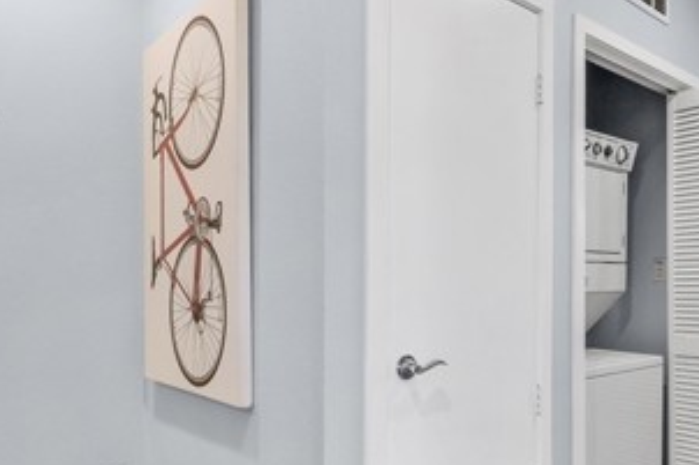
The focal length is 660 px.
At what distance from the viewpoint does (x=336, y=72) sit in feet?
5.82

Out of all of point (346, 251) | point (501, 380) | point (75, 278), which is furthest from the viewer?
point (75, 278)

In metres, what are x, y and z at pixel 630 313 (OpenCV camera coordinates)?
(1.48, 0.42, 3.26)

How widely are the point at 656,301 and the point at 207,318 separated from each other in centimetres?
218

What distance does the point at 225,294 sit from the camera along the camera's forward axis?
211cm

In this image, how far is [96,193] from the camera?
2.71m

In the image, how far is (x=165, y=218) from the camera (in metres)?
2.54

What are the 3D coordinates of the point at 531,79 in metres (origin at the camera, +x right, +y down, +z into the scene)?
(0.63, -0.52, 2.23)

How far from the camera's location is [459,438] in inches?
76.6

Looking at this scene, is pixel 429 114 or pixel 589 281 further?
pixel 589 281

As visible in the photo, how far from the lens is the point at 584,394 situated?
7.87 feet

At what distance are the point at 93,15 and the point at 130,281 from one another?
1009 mm

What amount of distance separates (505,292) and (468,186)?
0.37 meters

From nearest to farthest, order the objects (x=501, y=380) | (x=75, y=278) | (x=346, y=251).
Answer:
1. (x=346, y=251)
2. (x=501, y=380)
3. (x=75, y=278)

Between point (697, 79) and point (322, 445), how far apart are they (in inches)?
100

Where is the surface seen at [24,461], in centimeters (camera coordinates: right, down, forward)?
(-110, 81, 253)

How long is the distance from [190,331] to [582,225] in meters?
1.42

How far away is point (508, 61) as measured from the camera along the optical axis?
84.8 inches

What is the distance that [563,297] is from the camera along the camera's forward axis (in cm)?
231

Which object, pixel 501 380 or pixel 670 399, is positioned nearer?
pixel 501 380

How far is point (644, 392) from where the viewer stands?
2.87m

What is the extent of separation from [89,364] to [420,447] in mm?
1408

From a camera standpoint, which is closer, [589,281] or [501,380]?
[501,380]
